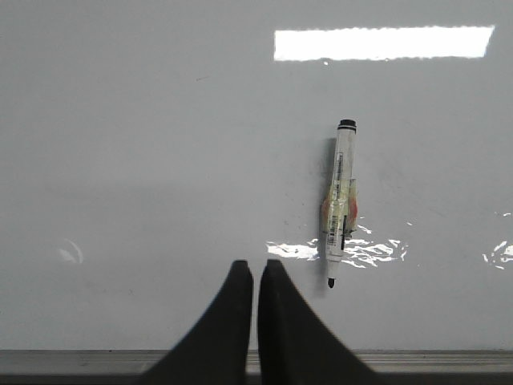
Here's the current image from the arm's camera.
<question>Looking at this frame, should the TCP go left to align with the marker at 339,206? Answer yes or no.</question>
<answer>no</answer>
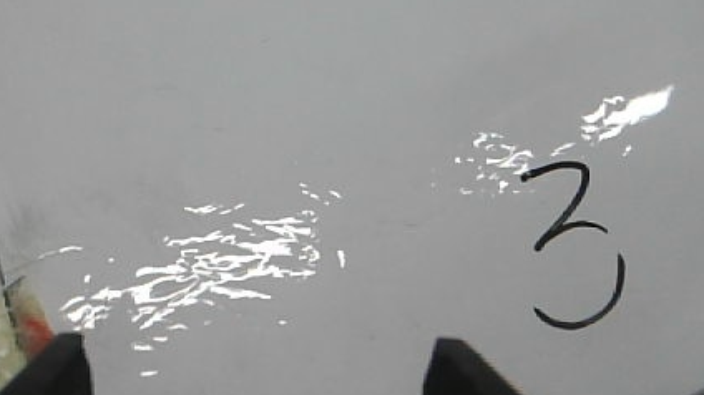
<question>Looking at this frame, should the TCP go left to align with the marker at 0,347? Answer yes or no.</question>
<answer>yes</answer>
